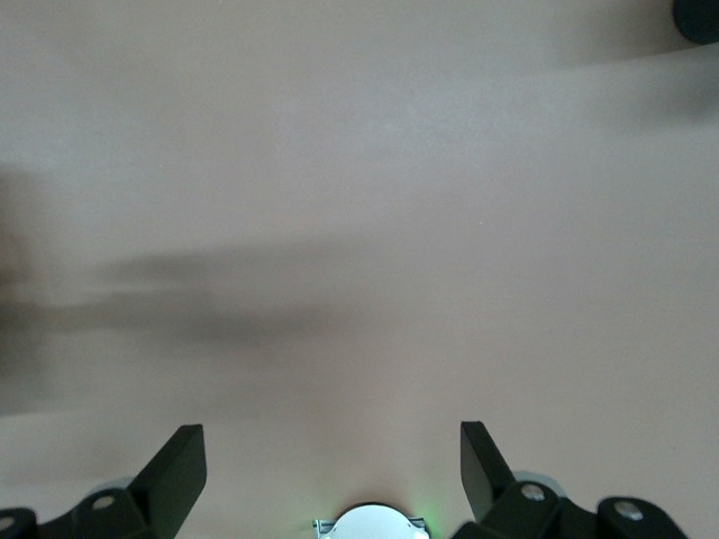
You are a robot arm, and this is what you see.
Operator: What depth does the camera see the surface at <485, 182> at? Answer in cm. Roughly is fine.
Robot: 61cm
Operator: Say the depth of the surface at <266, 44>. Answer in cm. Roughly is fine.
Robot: 57cm
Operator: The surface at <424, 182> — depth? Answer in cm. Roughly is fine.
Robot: 61cm
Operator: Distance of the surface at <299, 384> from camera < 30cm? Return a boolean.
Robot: false
